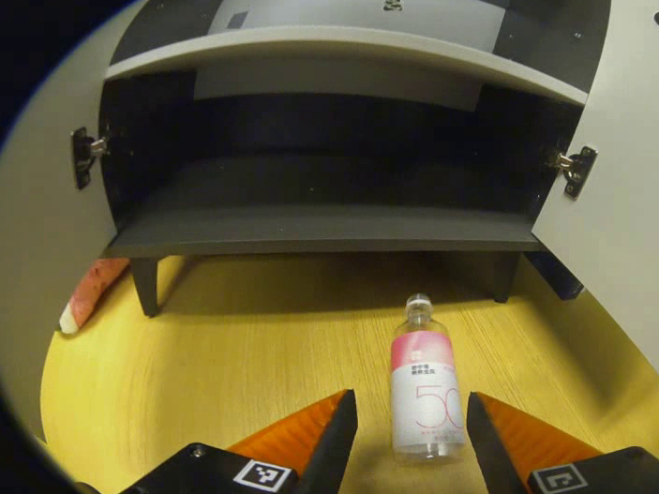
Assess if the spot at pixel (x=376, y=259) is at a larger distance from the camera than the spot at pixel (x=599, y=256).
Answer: yes
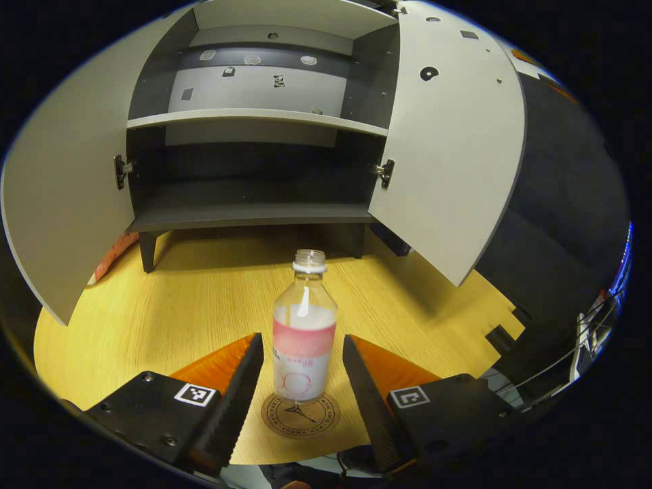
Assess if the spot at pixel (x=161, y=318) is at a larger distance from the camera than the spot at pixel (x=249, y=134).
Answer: no
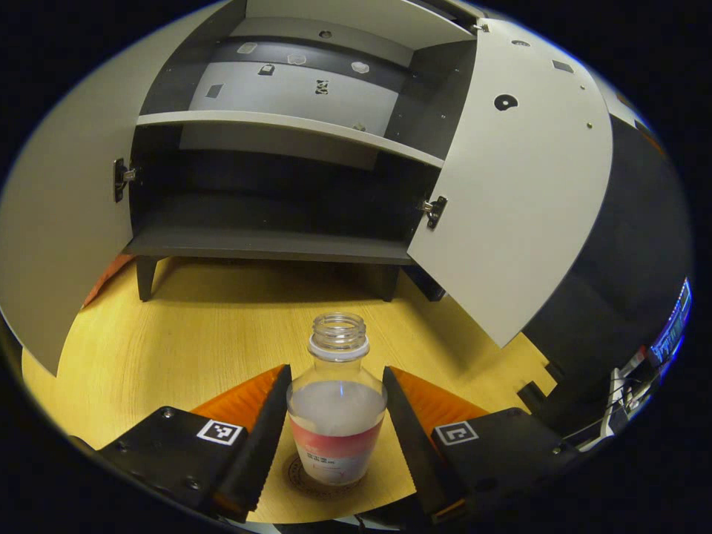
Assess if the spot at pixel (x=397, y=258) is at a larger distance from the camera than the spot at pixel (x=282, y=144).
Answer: no
